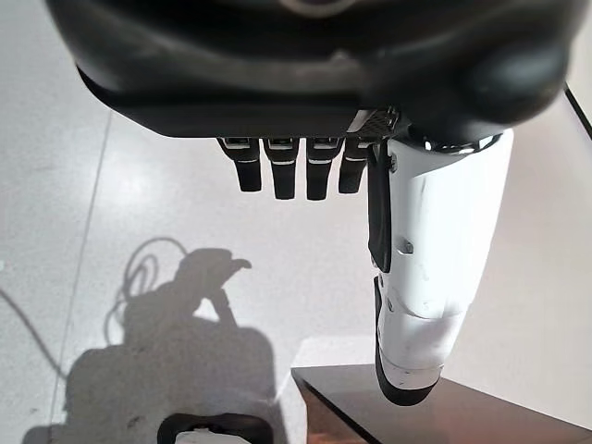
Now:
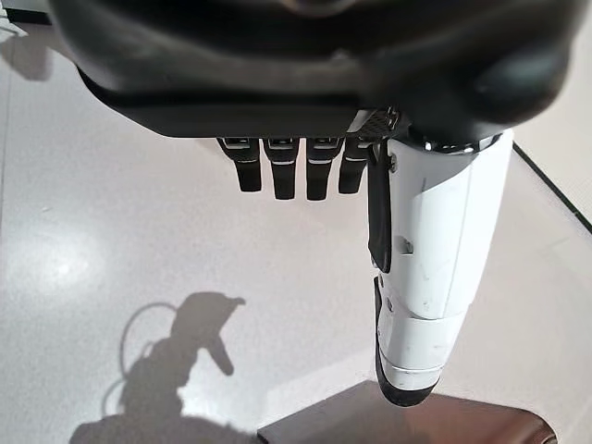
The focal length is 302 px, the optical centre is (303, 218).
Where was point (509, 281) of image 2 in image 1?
[572, 317]
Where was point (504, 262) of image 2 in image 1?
[572, 296]
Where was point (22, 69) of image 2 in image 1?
out of view
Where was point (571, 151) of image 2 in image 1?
out of view
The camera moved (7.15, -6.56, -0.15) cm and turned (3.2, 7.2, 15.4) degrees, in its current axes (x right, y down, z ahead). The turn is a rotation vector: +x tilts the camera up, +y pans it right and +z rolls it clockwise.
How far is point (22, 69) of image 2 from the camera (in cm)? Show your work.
Same point in image 1: out of view, so can't triangulate
Depth by eye ≈ 73.8 cm
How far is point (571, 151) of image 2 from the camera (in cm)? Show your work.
Same point in image 1: out of view, so can't triangulate
Depth by eye ≈ 132.6 cm
